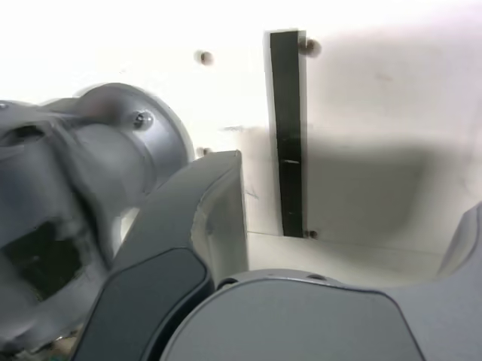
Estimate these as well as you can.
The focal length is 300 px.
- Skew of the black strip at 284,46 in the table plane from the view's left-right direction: 83°
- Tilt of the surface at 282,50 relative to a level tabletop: 0°
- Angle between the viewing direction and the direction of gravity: 37°
